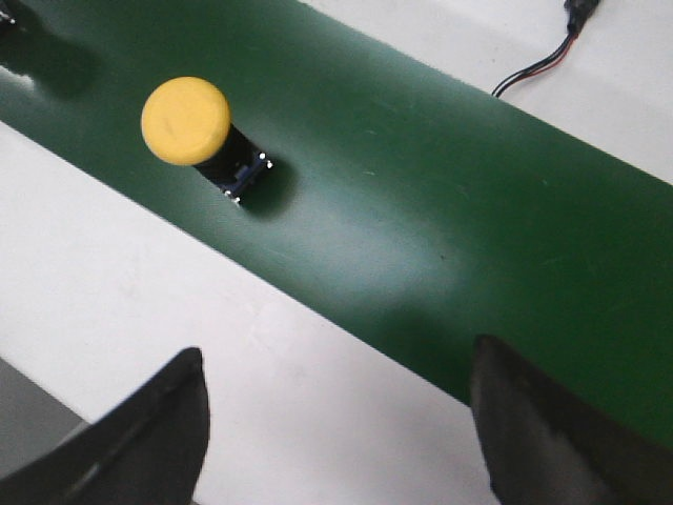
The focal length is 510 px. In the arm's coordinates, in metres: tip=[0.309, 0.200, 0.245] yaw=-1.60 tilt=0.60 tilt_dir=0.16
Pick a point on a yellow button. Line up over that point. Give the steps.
Yellow button: pixel (185, 121)
Where the gripper would land: (385, 367)
Offset right in the picture ≈ -0.061 m
Offset up in the picture ≈ 0.091 m
Picture right, in the arm's axes = (cos(yaw), sin(yaw)) = (cos(-1.60), sin(-1.60)) = (-0.029, -1.000)
Picture up, in the arm's axes = (-sin(yaw), cos(yaw)) = (1.000, -0.029)
Move = offset right × picture right + offset up × picture up = -0.061 × (-0.029, -1.000) + 0.091 × (1.000, -0.029) = (0.093, 0.058) m
Goal = tip + move = (0.309, 0.200) + (0.093, 0.058) = (0.402, 0.258) m
Distance to move = √(0.093² + 0.058²) = 0.110 m
Lined up before moving (within 0.02 m)? 0.110 ≥ 0.02, so no
